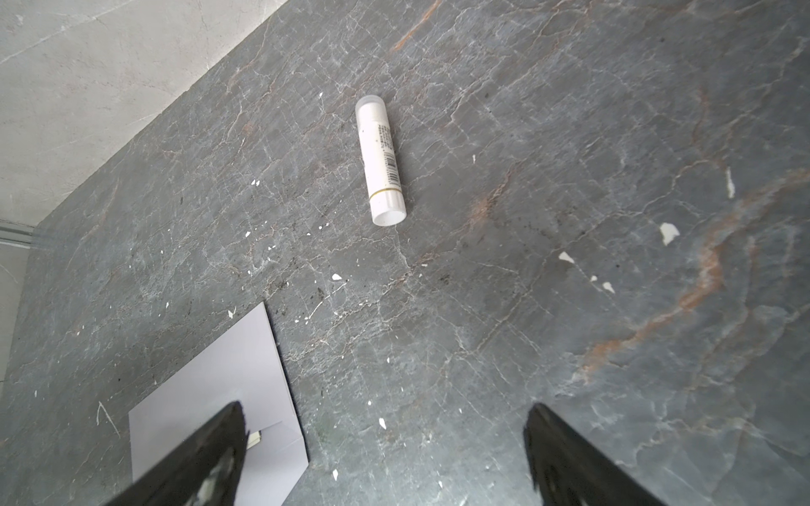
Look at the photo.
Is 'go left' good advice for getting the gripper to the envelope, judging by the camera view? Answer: yes
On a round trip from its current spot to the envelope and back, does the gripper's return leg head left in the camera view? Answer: no
